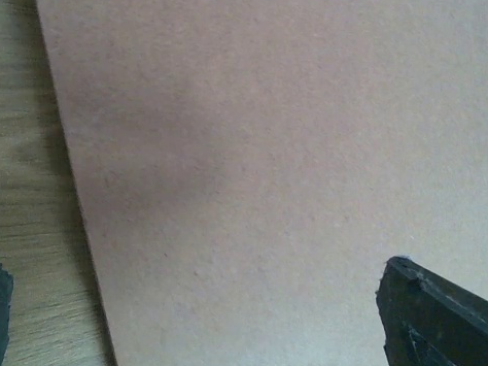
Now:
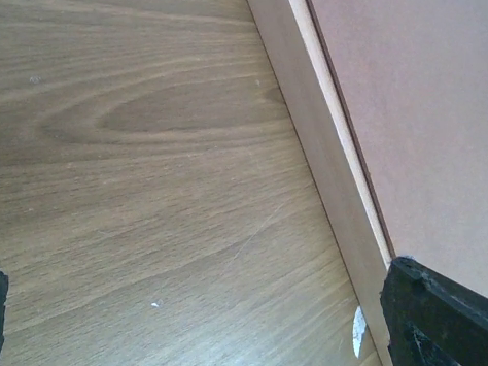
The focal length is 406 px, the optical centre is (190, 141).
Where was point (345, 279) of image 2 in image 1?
hidden
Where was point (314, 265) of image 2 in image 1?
hidden
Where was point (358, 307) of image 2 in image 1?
hidden
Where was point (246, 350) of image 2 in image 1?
hidden
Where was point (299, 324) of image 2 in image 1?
hidden
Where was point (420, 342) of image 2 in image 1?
on the gripper
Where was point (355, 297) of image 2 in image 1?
hidden
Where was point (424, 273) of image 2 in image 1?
on the gripper
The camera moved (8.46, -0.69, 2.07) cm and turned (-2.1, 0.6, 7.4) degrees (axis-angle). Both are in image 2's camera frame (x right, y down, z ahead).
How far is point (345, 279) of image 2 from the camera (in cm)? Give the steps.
In image 1: hidden, so can't triangulate
Depth by eye: about 23.0 cm
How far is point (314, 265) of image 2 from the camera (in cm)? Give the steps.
In image 1: hidden, so can't triangulate
Depth by eye: about 21.6 cm
